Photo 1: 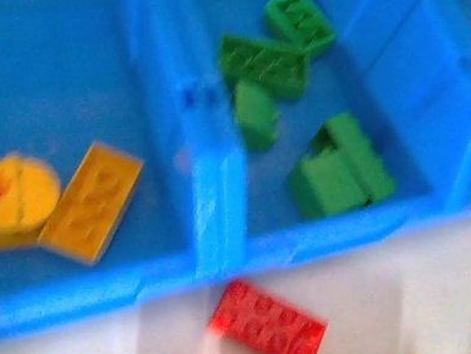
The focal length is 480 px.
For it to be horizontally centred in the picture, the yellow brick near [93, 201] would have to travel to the right.
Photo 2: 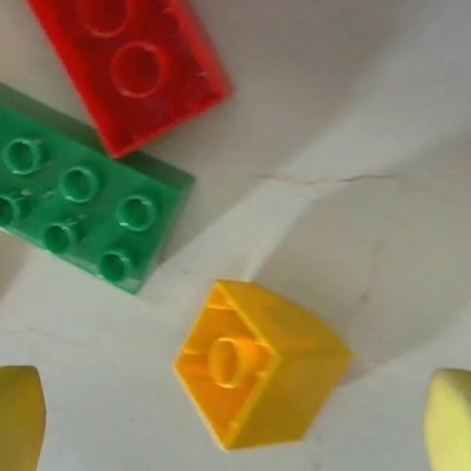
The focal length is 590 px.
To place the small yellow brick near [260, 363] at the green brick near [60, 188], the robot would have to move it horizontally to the left in the image.
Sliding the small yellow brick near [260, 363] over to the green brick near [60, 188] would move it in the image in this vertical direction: up.
